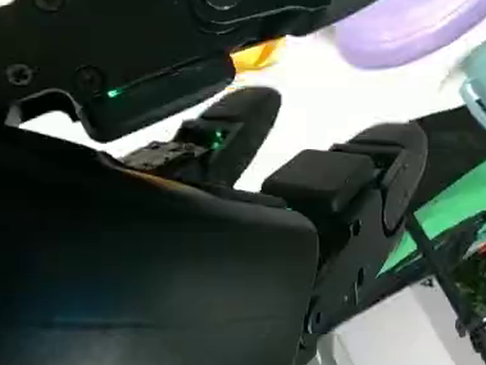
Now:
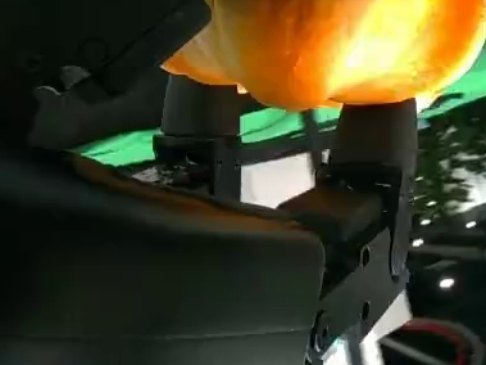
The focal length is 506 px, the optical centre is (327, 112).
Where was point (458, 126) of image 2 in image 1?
out of view
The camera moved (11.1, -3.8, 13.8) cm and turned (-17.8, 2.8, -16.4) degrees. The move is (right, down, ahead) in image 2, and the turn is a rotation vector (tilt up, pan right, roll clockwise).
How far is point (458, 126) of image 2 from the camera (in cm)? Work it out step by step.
Match in image 1: out of view, so can't triangulate
Depth: about 379.0 cm
